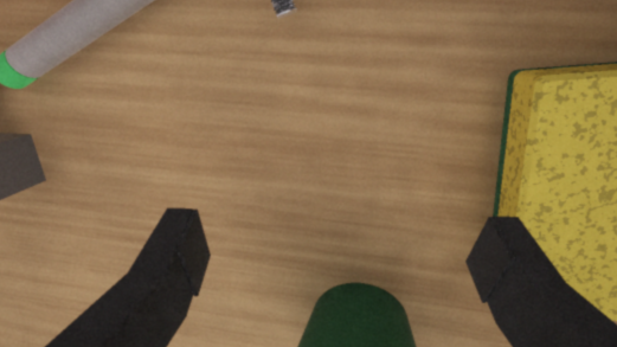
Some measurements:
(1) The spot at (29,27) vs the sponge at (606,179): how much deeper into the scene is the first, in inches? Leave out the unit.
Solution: 2.1
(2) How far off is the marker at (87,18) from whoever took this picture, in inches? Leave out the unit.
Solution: 6.1
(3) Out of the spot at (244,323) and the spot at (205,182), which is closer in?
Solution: spot at (205,182)
